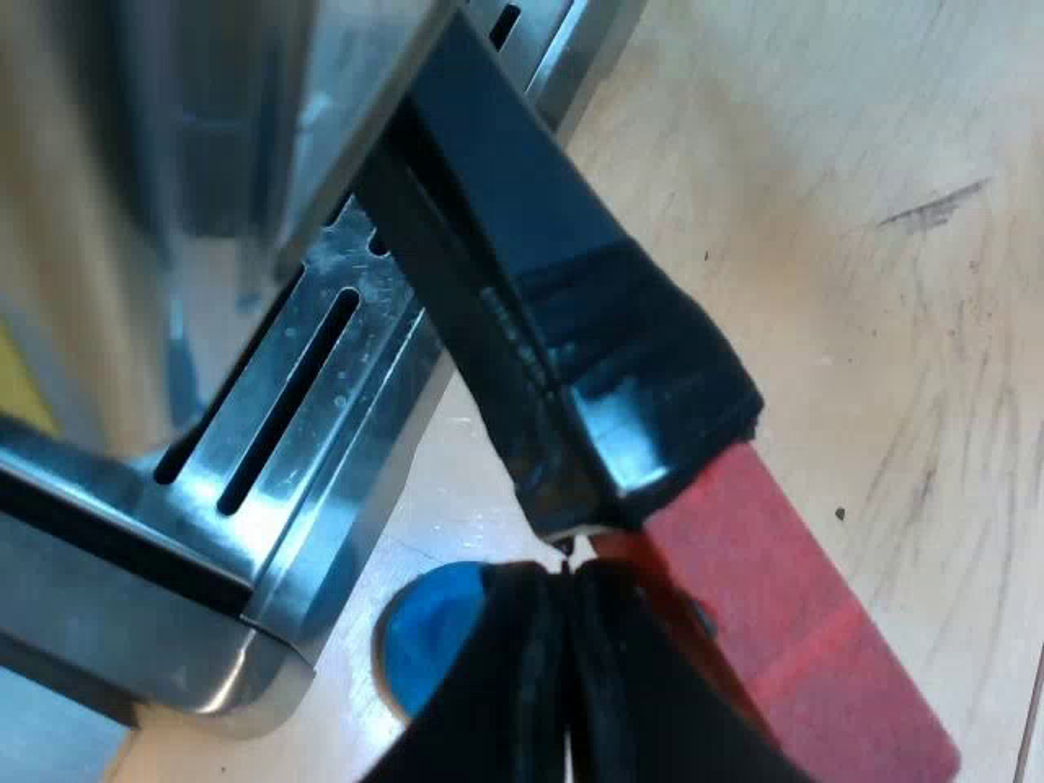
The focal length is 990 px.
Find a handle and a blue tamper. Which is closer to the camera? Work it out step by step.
Handle: at (539, 310), depth: about 11.0 cm
Blue tamper: at (428, 628), depth: about 27.4 cm
Comparison: 11.0 < 27.4
Closer: handle
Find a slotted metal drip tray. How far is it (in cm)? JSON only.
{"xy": [310, 408], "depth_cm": 24.2}
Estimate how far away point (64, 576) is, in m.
0.21
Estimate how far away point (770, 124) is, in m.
0.40
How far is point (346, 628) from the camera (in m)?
0.28
